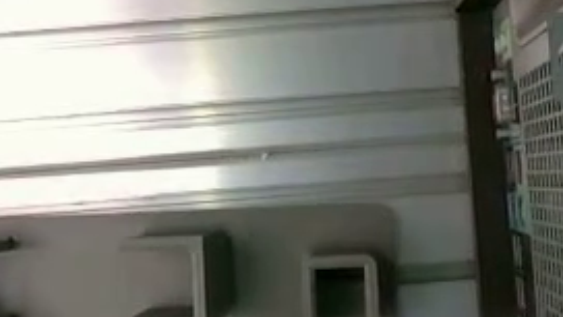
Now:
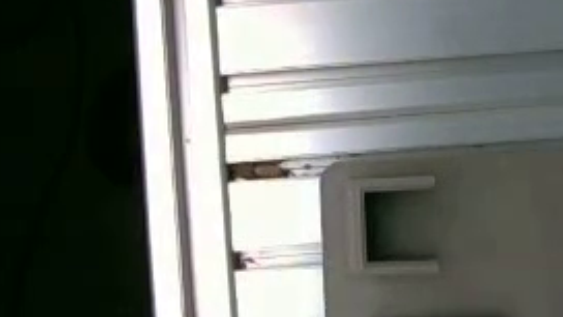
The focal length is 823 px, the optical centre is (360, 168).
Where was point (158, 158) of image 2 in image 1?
out of view
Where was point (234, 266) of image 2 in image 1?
out of view
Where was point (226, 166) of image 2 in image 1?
out of view
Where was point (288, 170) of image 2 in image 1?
out of view
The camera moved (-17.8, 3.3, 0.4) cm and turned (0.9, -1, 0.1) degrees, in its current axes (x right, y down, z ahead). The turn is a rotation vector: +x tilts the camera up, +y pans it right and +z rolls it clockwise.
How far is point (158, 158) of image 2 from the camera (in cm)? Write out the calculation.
Match in image 1: out of view, so can't triangulate
Depth by eye ≈ 36.9 cm
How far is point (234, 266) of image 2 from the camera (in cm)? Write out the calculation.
Match in image 1: out of view, so can't triangulate
Depth by eye ≈ 37.0 cm
